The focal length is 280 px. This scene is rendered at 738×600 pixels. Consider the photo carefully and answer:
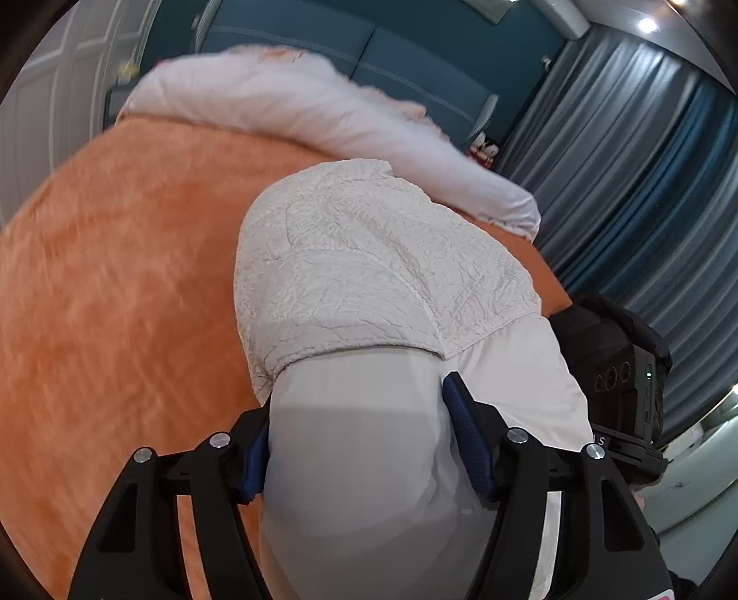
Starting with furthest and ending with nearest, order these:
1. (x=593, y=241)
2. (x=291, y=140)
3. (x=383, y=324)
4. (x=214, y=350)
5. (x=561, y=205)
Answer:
(x=561, y=205), (x=593, y=241), (x=291, y=140), (x=214, y=350), (x=383, y=324)

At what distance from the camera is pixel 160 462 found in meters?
0.062

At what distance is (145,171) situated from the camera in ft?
1.248

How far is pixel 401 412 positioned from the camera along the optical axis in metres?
0.094

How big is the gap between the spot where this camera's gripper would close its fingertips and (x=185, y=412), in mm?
199

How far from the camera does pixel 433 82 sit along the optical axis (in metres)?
1.324

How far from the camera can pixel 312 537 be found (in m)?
0.066

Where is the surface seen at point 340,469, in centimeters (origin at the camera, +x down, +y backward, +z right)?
(5.0, -7.9, -1.0)

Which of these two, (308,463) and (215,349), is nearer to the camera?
(308,463)

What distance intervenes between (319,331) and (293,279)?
1.48 inches

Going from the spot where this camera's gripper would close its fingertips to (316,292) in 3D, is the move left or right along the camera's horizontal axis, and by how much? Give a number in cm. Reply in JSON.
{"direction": "left", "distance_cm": 2.4}

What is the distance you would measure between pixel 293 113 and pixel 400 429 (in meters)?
0.851

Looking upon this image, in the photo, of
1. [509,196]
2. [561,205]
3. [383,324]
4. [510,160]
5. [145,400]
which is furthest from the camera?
[510,160]

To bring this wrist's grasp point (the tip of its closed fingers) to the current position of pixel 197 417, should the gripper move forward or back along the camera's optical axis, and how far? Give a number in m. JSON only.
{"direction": "forward", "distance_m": 0.084}

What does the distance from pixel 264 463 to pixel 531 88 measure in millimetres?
2593

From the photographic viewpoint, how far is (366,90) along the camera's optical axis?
44.77 inches

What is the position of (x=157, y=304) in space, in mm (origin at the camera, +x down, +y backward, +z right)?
(-6, -261, -245)

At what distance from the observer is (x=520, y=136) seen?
168.3 centimetres

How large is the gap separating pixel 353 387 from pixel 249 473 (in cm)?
4.7

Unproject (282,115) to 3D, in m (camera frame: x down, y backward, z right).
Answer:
(-0.555, -0.647, -0.252)

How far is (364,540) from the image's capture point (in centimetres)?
6.6

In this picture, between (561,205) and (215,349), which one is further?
(561,205)

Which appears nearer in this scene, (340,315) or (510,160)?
(340,315)

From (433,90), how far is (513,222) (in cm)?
103.8

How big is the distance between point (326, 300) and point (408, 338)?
3.9 cm

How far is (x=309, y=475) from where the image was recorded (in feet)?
0.258

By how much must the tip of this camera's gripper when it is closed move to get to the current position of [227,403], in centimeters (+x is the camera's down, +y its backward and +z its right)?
(5.4, -10.8, -13.8)
